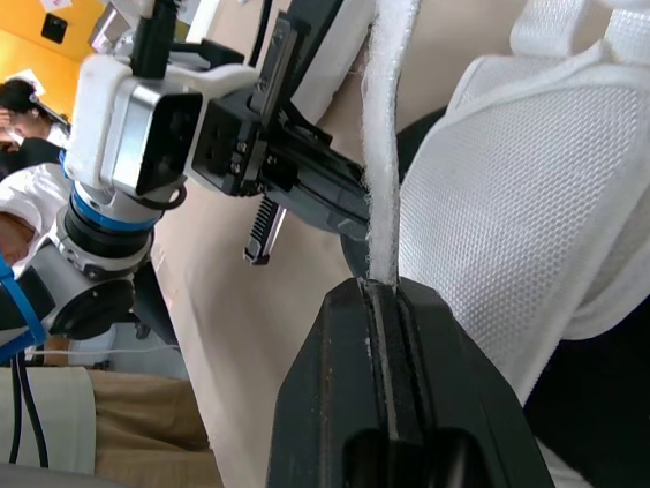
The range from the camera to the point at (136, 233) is 30.2 centimeters.
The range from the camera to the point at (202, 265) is 41.4 centimeters.
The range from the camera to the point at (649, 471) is 11.0 centimeters.
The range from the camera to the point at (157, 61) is 17.0 centimeters.
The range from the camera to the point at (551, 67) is 13.7 centimeters.
